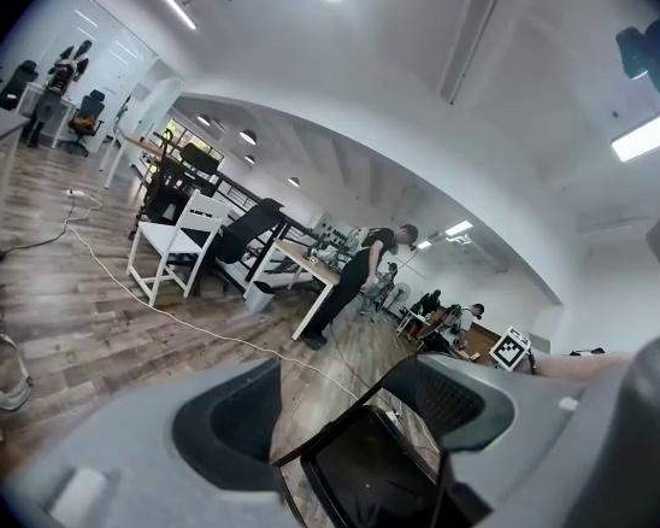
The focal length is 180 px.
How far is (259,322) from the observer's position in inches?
68.49

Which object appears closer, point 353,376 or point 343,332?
point 353,376

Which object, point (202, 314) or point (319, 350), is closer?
point (202, 314)

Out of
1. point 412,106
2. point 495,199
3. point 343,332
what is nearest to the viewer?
point 495,199

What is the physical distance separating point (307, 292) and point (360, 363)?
180.1cm

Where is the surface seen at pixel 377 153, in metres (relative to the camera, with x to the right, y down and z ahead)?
(0.519, -1.261, 1.839)

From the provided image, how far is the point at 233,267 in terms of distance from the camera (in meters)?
2.228

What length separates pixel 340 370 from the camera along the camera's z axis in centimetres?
174.2

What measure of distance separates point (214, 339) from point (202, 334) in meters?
0.095

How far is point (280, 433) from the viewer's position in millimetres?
800

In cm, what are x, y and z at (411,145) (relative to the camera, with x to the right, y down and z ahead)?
(90.0, -137.2, 174.0)

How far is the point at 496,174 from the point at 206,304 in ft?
11.095

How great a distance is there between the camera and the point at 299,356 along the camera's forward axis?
63.49 inches

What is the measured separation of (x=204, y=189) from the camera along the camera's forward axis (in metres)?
1.383

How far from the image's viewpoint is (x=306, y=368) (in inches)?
59.02

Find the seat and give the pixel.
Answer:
[366, 482]

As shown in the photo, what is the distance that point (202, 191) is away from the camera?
1380 millimetres

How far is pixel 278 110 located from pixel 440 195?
8.012 ft
